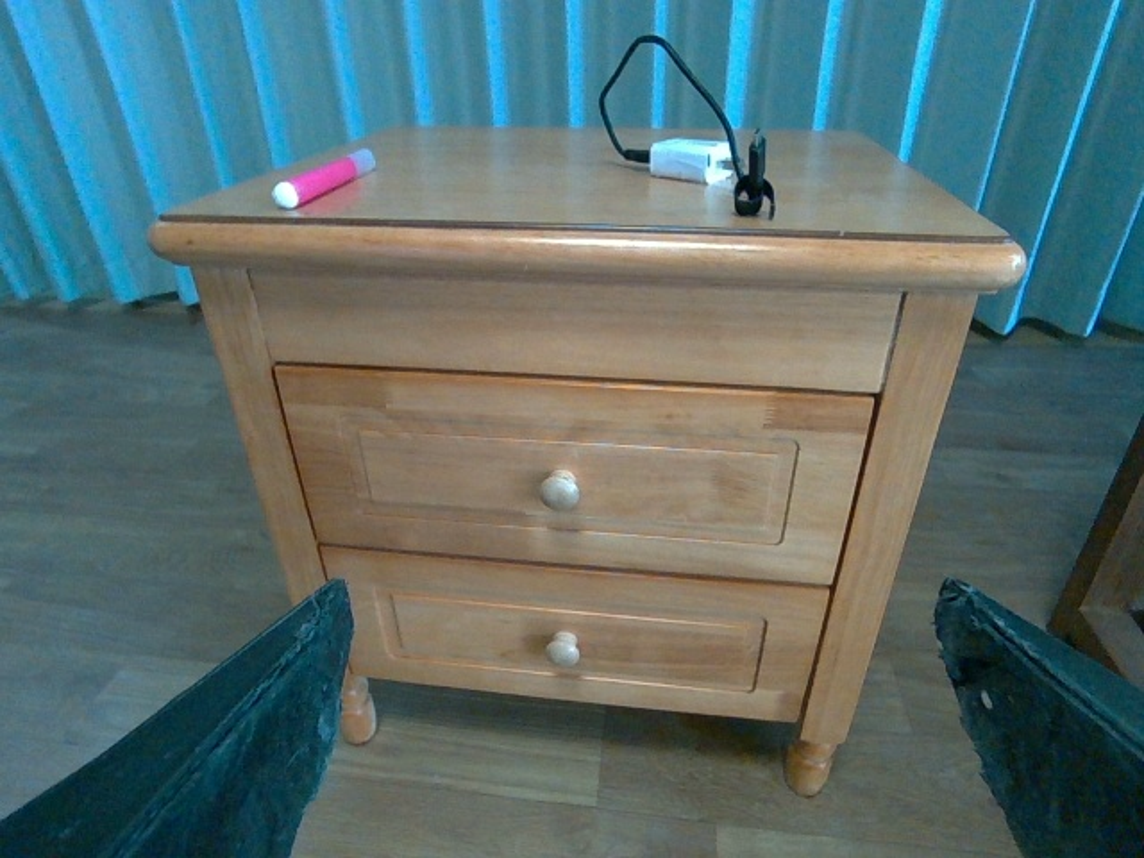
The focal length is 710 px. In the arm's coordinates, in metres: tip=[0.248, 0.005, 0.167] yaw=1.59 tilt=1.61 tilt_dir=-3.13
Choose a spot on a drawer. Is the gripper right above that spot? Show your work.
Drawer: at (692, 481)
Spot straight below the gripper: below the picture
Offset right in the picture ~ 0.063 m
Offset up in the picture ~ 0.309 m
Picture right, in the arm's axes = (cos(yaw), sin(yaw)) = (cos(1.59), sin(1.59)) = (-0.019, 1.000)
Picture up, in the arm's axes = (-sin(yaw), cos(yaw)) = (-1.000, -0.019)
Move = offset right * picture right + offset up * picture up = 0.063 * (-0.019, 1.000) + 0.309 * (-1.000, -0.019) = (-0.310, 0.057) m
Goal = tip + move = (0.248, 0.005) + (-0.310, 0.057) = (-0.062, 0.062) m
Distance to move = sqrt((-0.310)**2 + 0.057**2) = 0.315 m
Lined up (within 0.02 m)? 0.315 >= 0.02, so no
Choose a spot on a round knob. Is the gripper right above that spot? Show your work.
Round knob: at (558, 490)
Spot straight below the gripper: below the picture
Offset right in the picture ~ -0.022 m
Offset up in the picture ~ 0.303 m
Picture right, in the arm's axes = (cos(yaw), sin(yaw)) = (cos(1.59), sin(1.59)) = (-0.019, 1.000)
Picture up, in the arm's axes = (-sin(yaw), cos(yaw)) = (-1.000, -0.019)
Move = offset right * picture right + offset up * picture up = -0.022 * (-0.019, 1.000) + 0.303 * (-1.000, -0.019) = (-0.303, -0.028) m
Goal = tip + move = (0.248, 0.005) + (-0.303, -0.028) = (-0.055, -0.023) m
Distance to move = sqrt((-0.303)**2 + (-0.028)**2) = 0.304 m
Lined up (within 0.02 m)? 0.304 >= 0.02, so no
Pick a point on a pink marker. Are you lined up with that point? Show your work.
Pink marker: at (295, 192)
Spot straight below the gripper: below the picture
Offset right in the picture ~ -0.172 m
Offset up in the picture ~ 0.361 m
Picture right, in the arm's axes = (cos(yaw), sin(yaw)) = (cos(1.59), sin(1.59)) = (-0.019, 1.000)
Picture up, in the arm's axes = (-sin(yaw), cos(yaw)) = (-1.000, -0.019)
Move = offset right * picture right + offset up * picture up = -0.172 * (-0.019, 1.000) + 0.361 * (-1.000, -0.019) = (-0.358, -0.179) m
Goal = tip + move = (0.248, 0.005) + (-0.358, -0.179) = (-0.110, -0.174) m
Distance to move = sqrt((-0.358)**2 + (-0.179)**2) = 0.400 m
Lined up (within 0.02 m)? 0.400 >= 0.02, so no
